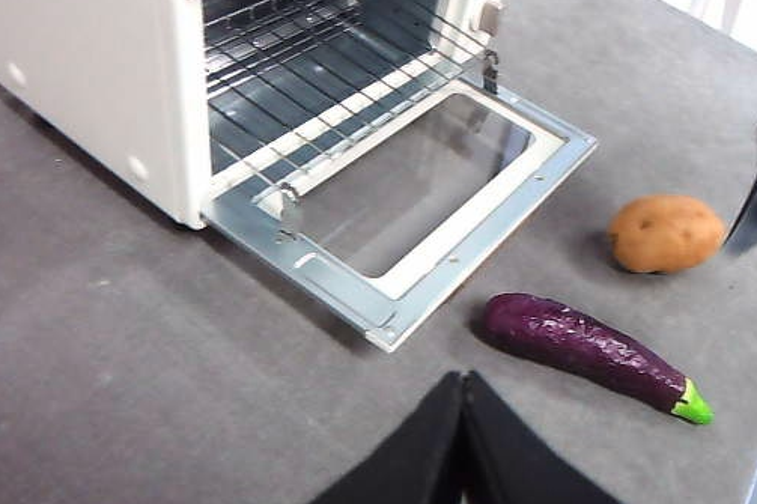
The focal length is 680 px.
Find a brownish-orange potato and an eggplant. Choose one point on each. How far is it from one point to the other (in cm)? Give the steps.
Brownish-orange potato: pixel (668, 233), depth ≈ 52.6 cm
Eggplant: pixel (538, 330), depth ≈ 46.0 cm
Gap across the image ≈ 12.7 cm
Depth gap = 52.6 - 46.0 = 6.6 cm
Total distance = √(gap across the image² + depth gap²) = √(12.7² + 6.6²) = 14.3 cm
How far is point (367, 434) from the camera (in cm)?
41.8
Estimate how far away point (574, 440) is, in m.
0.449
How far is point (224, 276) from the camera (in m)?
0.469
